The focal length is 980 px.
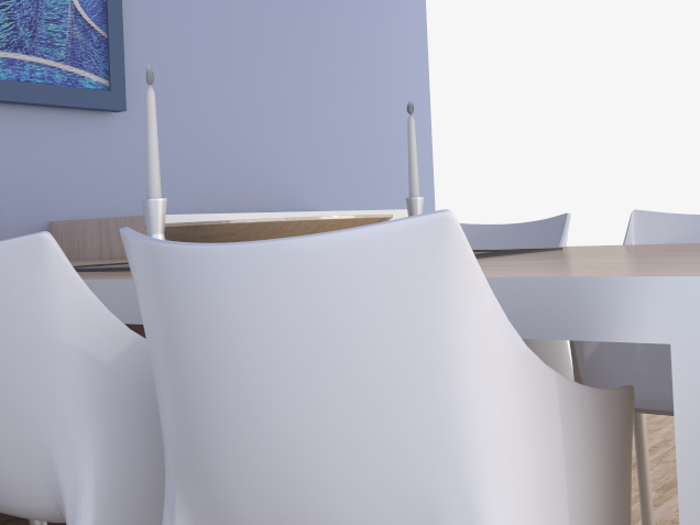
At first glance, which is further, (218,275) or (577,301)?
(577,301)

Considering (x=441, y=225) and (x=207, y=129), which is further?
(x=207, y=129)

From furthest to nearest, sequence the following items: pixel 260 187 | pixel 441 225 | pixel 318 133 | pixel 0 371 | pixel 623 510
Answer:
pixel 318 133 → pixel 260 187 → pixel 0 371 → pixel 623 510 → pixel 441 225

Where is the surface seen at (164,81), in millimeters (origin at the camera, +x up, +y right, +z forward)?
(634, -651, 3414)

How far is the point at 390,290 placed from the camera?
0.85 meters

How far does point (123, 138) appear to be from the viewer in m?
3.27

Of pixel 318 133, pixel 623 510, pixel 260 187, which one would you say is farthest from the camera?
pixel 318 133

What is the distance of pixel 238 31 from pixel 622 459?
2931 millimetres

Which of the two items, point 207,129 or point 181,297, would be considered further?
point 207,129

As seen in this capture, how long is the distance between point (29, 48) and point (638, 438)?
2.04 metres

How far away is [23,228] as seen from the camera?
9.78 ft

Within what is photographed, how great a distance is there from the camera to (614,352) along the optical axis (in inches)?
84.7

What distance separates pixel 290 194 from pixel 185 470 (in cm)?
290

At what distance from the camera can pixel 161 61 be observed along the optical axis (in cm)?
340

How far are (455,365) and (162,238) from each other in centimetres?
86

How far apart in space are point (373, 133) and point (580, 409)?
3.45 metres

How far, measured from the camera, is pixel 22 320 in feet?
3.97

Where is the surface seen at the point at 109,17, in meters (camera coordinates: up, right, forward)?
(0.79, -0.78, 3.14)

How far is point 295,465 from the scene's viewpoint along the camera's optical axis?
0.93 meters

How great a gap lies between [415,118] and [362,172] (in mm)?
511

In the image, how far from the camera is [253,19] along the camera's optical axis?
148 inches

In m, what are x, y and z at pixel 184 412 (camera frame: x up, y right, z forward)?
(-0.15, -0.17, 1.03)

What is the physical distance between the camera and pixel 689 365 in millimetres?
950
